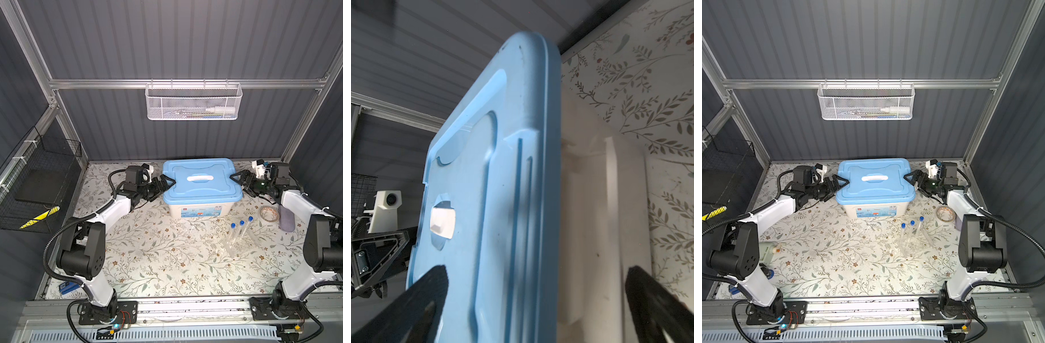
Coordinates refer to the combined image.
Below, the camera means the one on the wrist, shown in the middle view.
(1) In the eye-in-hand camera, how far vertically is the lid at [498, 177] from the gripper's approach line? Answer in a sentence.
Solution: I'd say 3.1cm up.
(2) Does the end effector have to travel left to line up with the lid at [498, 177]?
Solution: Yes
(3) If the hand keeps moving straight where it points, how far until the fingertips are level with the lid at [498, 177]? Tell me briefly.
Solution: About 3.7cm, forward only.
